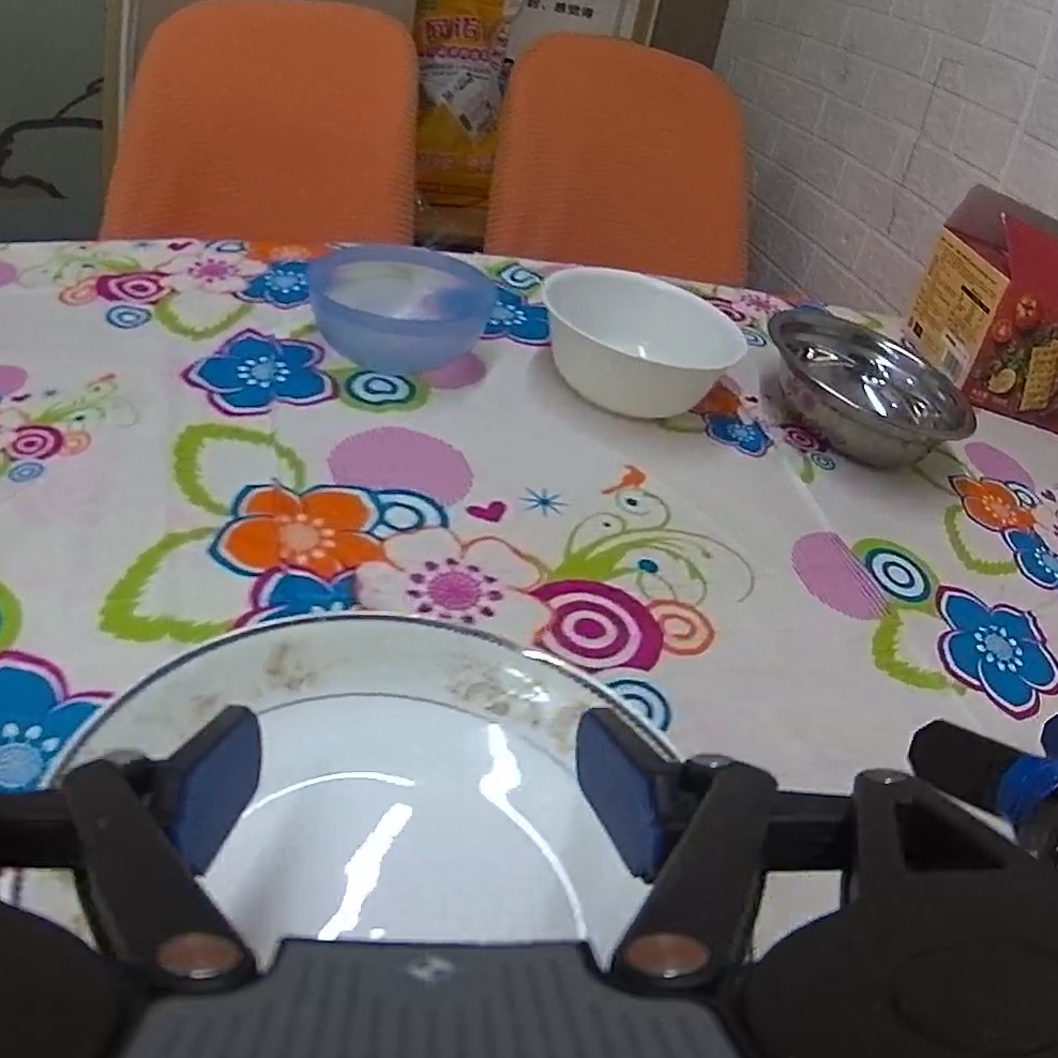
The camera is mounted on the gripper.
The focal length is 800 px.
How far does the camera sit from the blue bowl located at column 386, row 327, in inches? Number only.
14.5

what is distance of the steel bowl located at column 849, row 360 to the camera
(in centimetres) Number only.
46.2

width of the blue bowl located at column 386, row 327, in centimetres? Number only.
8.8

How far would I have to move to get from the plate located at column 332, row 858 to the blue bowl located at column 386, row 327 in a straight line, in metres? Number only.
0.253

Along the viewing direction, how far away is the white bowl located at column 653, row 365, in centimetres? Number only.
37.0

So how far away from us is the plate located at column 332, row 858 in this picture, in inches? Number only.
7.6

